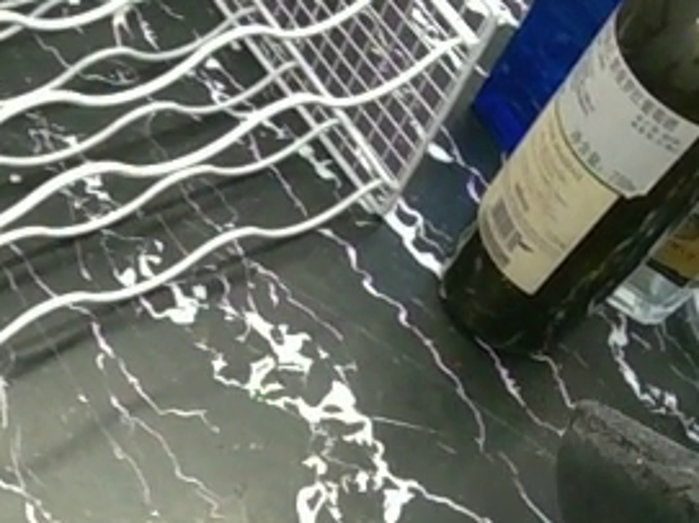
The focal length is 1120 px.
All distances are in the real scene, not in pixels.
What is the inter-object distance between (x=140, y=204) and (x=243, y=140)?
74 mm

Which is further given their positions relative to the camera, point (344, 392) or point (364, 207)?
point (364, 207)

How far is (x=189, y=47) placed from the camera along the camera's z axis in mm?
597

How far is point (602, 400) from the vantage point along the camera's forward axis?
560 millimetres

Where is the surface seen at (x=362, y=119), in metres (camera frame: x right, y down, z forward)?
(0.006, -0.076, 0.608)

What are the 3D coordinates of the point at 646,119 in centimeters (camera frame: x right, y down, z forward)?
(10.8, -5.2, 42.5)

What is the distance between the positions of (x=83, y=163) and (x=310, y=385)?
6.10 inches

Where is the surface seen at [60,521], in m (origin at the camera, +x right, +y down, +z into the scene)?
(-0.116, 0.105, 0.438)

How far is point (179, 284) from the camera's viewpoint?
51.7cm

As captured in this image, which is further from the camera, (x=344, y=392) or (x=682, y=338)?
(x=682, y=338)

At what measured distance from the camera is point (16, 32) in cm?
56.6

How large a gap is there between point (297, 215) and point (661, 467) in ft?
1.484

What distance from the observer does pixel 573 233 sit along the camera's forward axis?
476 mm

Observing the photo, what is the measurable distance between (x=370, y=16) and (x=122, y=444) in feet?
1.022

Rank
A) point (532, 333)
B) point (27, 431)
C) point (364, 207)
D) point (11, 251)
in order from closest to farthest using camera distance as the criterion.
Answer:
1. point (27, 431)
2. point (11, 251)
3. point (532, 333)
4. point (364, 207)

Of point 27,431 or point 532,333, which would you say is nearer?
point 27,431

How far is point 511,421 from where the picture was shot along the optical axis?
53.6 centimetres

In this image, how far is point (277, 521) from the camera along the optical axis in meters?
0.469

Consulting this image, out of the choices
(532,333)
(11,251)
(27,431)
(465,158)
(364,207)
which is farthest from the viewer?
(465,158)

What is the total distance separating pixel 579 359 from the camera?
56.9 centimetres

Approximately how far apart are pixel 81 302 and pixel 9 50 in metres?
0.153

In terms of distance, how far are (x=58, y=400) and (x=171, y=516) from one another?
0.069 metres

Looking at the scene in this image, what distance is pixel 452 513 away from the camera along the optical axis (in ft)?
1.637
